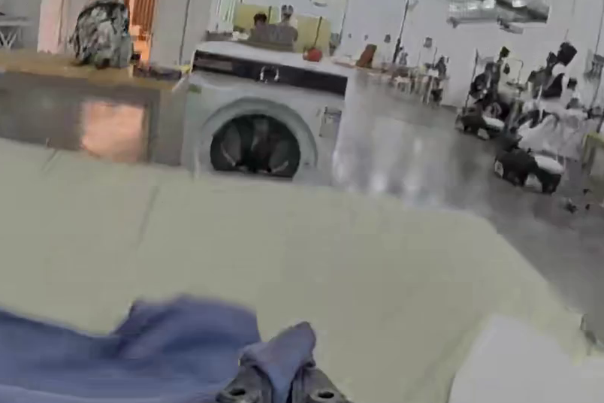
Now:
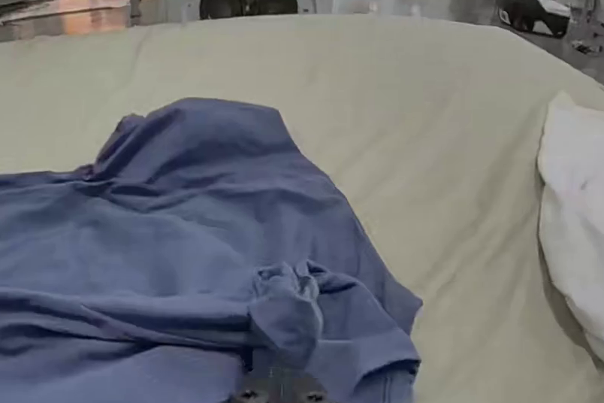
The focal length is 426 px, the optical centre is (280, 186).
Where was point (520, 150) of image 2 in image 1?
[443, 365]
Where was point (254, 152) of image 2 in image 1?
[230, 345]
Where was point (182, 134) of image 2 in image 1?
[177, 327]
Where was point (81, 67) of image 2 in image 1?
[101, 207]
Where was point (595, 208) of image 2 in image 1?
out of view
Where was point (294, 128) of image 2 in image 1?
[266, 323]
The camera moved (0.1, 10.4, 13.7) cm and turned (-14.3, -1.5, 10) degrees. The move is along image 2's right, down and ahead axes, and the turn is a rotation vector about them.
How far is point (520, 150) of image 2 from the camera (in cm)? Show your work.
Same point in image 1: (443, 365)
Lens distortion: too large to triangulate
Depth ≈ 42.1 cm
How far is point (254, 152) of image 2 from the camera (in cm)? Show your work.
Same point in image 1: (230, 345)
Lens distortion: too large to triangulate
Depth ≈ 39.0 cm
